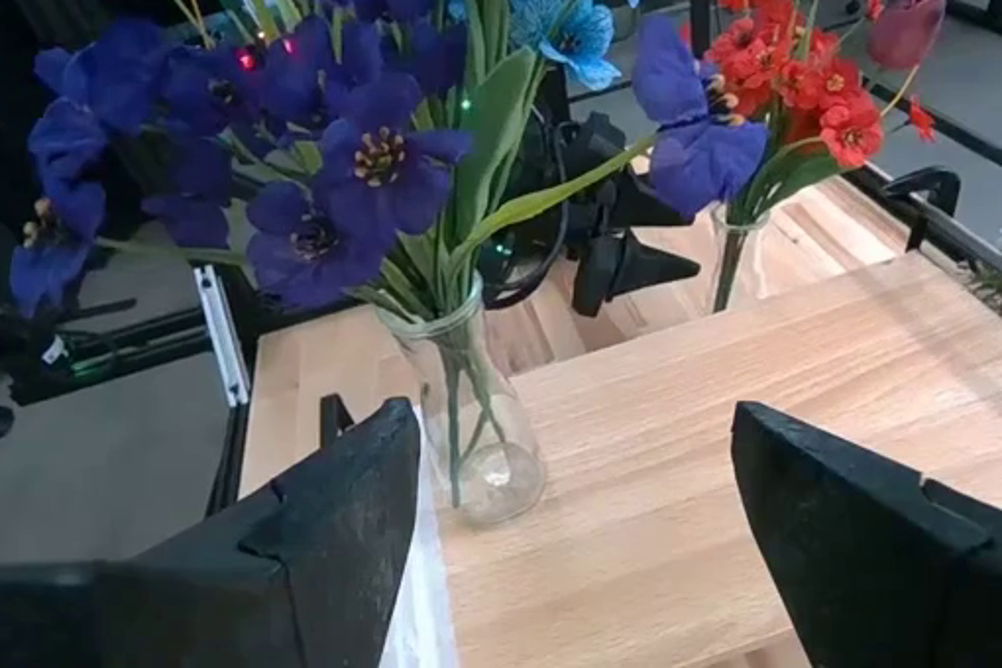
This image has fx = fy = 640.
**Question:** Ignore everything else; how wide is the orange bloom at (853, 118)?
**Answer:** A grasp on the orange bloom at (853, 118) requires a jaw opening of about 3.8cm.

**Question:** the depth at the orange bloom at (853, 118)?
**Answer:** The orange bloom at (853, 118) sits 38.5cm from the camera.

